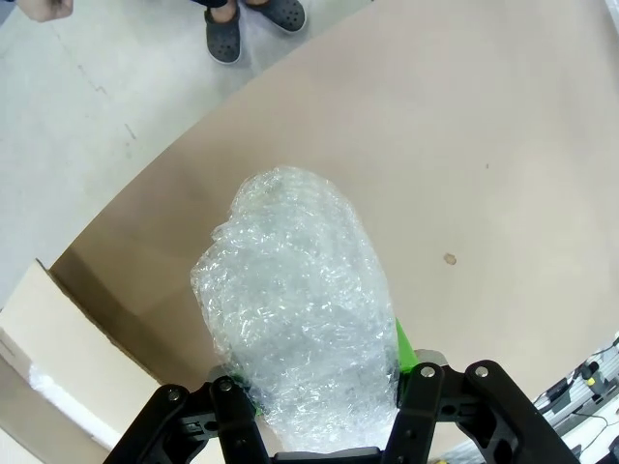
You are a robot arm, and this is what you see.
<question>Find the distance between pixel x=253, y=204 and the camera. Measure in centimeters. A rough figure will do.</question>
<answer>11</answer>
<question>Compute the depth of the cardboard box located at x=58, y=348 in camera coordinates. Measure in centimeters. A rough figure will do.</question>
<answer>23</answer>
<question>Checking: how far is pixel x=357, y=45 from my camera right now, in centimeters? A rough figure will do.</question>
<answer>25</answer>
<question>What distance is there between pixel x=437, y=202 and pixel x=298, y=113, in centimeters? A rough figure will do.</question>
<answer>15</answer>
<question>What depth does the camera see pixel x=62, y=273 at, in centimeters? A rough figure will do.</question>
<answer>32</answer>
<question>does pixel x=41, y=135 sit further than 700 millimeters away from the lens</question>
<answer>yes</answer>
